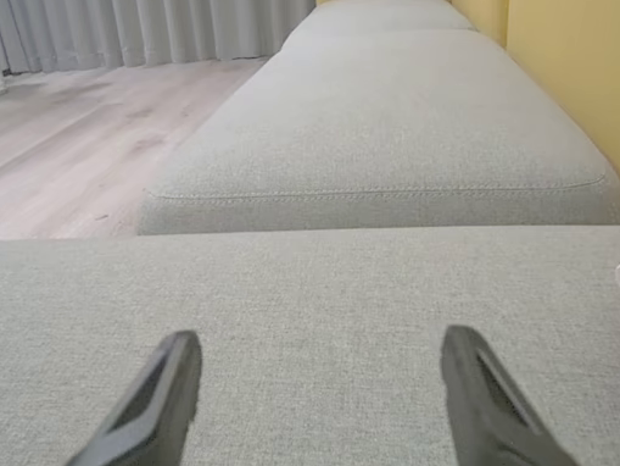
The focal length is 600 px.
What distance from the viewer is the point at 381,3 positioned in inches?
91.48

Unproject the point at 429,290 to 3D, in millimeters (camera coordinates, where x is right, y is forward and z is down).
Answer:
(69, 345, 34)

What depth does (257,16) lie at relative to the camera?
3781mm

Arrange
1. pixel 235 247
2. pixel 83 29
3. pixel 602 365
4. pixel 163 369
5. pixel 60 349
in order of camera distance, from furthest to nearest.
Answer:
1. pixel 83 29
2. pixel 235 247
3. pixel 60 349
4. pixel 602 365
5. pixel 163 369

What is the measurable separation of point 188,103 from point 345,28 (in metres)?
1.265

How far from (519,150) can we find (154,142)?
5.711 ft

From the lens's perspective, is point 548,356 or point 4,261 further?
point 4,261

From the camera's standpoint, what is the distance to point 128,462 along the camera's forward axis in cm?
7.5

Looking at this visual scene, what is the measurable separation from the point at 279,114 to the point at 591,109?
0.428 meters

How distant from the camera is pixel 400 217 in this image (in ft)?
2.109

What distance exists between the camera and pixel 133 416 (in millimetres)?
85

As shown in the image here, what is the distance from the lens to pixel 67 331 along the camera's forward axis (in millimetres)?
333

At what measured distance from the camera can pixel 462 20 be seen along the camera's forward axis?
1862 millimetres

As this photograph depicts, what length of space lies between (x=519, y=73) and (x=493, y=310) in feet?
2.659

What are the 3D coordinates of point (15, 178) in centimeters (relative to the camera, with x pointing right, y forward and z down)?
(-94.5, 195.0, -17.1)

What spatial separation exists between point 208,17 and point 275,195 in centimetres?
345.6

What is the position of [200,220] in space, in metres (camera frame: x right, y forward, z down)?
(-0.122, 0.671, -0.013)

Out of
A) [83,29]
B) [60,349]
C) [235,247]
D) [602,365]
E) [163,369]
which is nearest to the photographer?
[163,369]

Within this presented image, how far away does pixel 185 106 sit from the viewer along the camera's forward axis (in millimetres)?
2712

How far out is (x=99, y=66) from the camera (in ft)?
13.042

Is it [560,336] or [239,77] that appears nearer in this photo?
[560,336]

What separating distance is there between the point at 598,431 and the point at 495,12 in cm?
161.5

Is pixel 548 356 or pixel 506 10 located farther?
pixel 506 10
